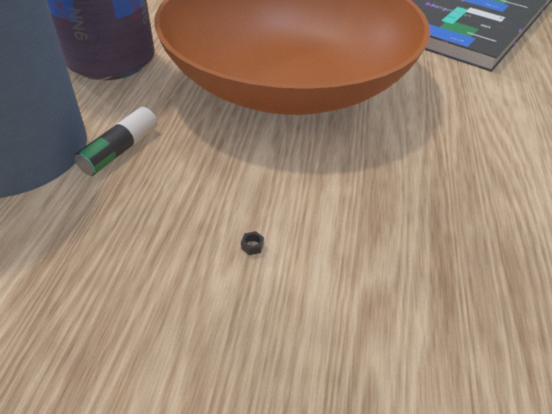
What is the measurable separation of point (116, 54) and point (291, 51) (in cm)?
12.0

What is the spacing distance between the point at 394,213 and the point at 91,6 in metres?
0.209

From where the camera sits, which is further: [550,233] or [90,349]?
[550,233]

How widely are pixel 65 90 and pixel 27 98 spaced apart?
2.6cm

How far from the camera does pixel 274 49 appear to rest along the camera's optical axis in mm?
354

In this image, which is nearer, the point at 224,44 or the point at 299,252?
the point at 299,252

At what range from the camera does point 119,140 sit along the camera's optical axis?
0.865 feet

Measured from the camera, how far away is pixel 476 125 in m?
0.302

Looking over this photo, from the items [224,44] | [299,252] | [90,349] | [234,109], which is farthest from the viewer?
[224,44]

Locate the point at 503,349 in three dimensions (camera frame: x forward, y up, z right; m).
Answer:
(0.195, -0.056, 0.090)

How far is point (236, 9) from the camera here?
1.181 ft

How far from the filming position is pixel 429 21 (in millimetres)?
376

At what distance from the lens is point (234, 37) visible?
354mm

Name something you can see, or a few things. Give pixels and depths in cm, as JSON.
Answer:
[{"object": "bowl", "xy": [292, 49], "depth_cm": 35.5}, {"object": "battery", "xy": [116, 141], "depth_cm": 26.2}]

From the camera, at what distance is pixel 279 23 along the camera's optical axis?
0.367m

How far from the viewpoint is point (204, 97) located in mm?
315

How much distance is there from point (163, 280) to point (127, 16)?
177 millimetres

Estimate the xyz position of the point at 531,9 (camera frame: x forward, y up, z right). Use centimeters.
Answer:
(39.8, 16.0, 20.6)
